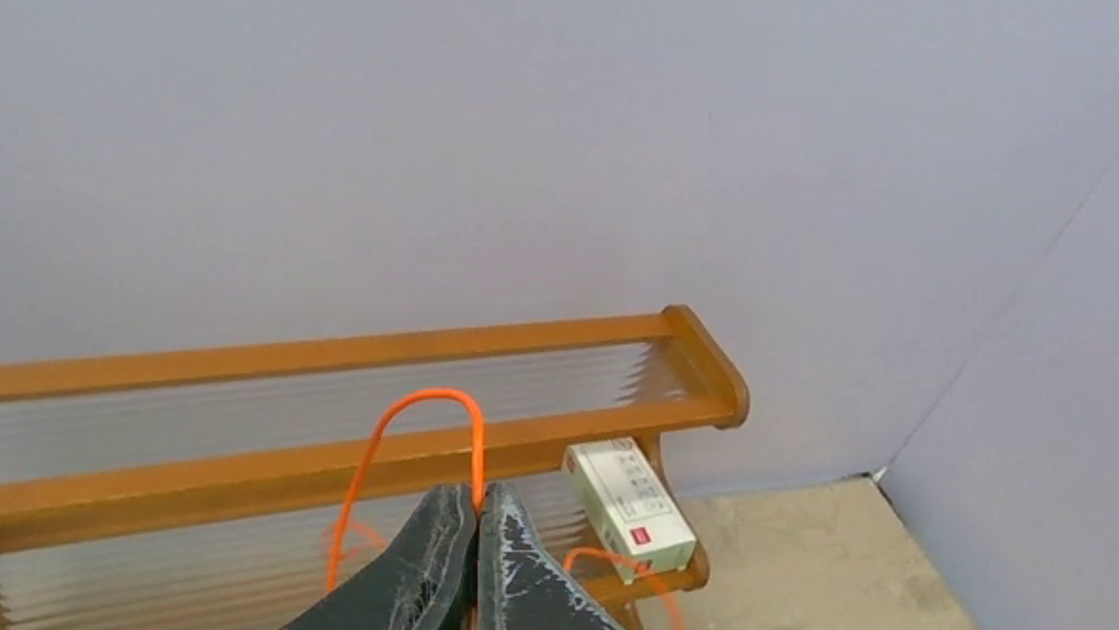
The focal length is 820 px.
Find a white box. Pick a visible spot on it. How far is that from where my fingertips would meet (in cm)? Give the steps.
Where the fingertips would meet: pixel (479, 502), depth ≈ 14.8 cm
White box: pixel (636, 518), depth ≈ 59.2 cm
Ahead = object depth − fingertip depth = 59.2 − 14.8 = 44.4 cm
Right of the fingertips ≈ 9.0 cm
Down from the fingertips ≈ 8.7 cm
Distance = √(ahead² + right² + down²) = √(44.4² + 9.0² + 8.7²) = 46.1 cm
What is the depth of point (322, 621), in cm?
8.3
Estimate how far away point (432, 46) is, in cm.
46.6
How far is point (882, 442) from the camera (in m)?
0.92
